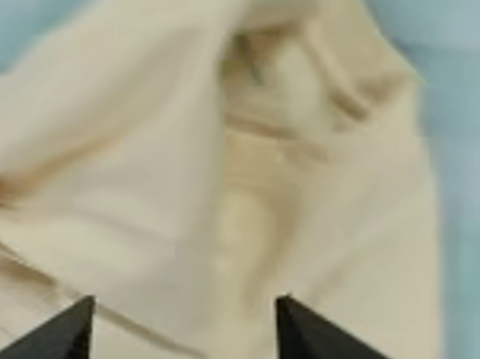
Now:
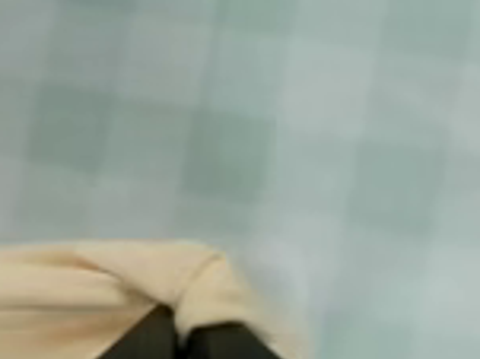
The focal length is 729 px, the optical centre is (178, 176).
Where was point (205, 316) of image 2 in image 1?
moved
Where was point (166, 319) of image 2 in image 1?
on the gripper
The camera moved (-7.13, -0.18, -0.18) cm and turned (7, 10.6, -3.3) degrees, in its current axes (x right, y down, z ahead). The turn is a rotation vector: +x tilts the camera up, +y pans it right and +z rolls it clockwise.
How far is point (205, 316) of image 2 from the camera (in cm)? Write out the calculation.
In image 1: it moved, so can't triangulate
Depth by eye ≈ 17.9 cm
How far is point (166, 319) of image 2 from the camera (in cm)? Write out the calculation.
In image 1: it moves with the camera, so can't triangulate
Depth by eye ≈ 17.6 cm
